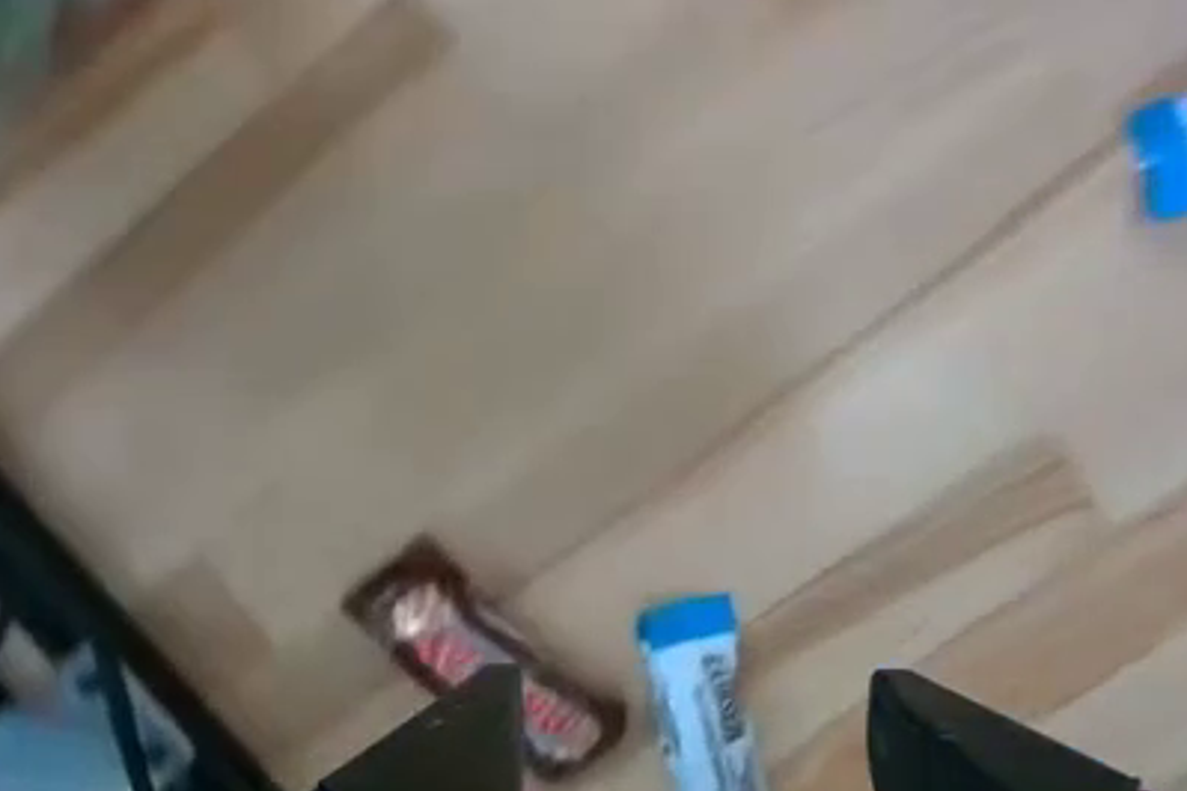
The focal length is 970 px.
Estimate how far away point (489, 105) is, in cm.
28.7
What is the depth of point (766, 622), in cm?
32.0
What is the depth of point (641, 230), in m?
0.294
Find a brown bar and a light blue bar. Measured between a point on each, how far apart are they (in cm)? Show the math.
Brown bar: at (432, 622), depth ≈ 30.0 cm
Light blue bar: at (706, 730), depth ≈ 30.6 cm
Gap in the image plane ≈ 9.2 cm
Depth gap = 30.6 - 30.0 = 0.6 cm
Total distance = √(gap in the image plane² + depth gap²) = √(9.2² + 0.6²) = 9.2 cm
